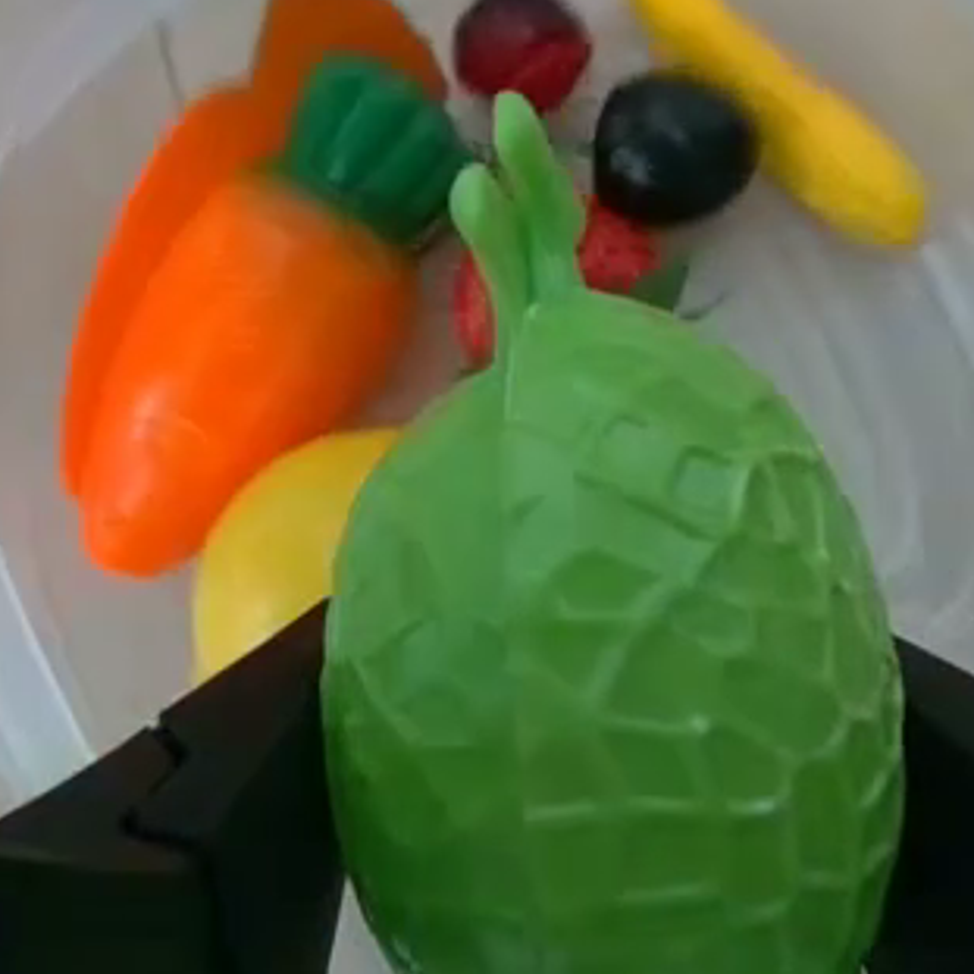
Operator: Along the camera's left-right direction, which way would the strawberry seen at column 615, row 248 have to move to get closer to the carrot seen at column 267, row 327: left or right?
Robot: Left.
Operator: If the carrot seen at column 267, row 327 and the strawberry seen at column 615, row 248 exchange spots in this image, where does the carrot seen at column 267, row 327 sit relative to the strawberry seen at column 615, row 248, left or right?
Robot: Right.
